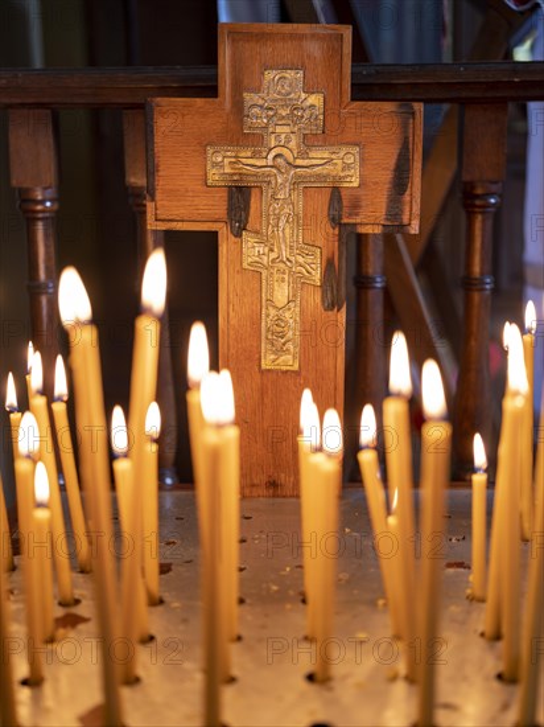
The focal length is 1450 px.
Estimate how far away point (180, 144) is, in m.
1.111
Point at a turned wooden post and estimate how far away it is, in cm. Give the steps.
Location: (478, 272)
Opposite edges: (465, 476), (486, 106)
Size in the image = √((486 − 465)² + (476 − 106)²) = 371 px
Actual size ≈ 29.3 cm
Distance from the camera = focal length × actual size ÷ size in the image = 1450 × 29.3 ÷ 371 = 114.5 cm
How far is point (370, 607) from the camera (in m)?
0.935
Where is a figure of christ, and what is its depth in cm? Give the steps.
Location: (281, 200)
Opposite edges: (280, 262), (281, 153)
Size in the image = √((281 − 280)² + (262 − 153)²) = 109 px
Actual size ≈ 8.3 cm
Distance from the camera = focal length × actual size ÷ size in the image = 1450 × 8.3 ÷ 109 = 110.4 cm
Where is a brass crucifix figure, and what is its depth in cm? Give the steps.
Location: (283, 200)
Opposite edges: (280, 369), (283, 70)
Size in the image = √((283 − 280)² + (369 − 70)²) = 299 px
Actual size ≈ 22.8 cm
Distance from the camera = focal length × actual size ÷ size in the image = 1450 × 22.8 ÷ 299 = 110.6 cm
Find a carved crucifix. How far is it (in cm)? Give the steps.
Location: (287, 214)
Opposite edges: (275, 492), (287, 28)
Size in the image = √((287 − 275)² + (492 − 28)²) = 464 px
Actual size ≈ 35.5 cm
Distance from the camera = focal length × actual size ÷ size in the image = 1450 × 35.5 ÷ 464 = 110.9 cm
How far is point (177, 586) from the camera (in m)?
0.959
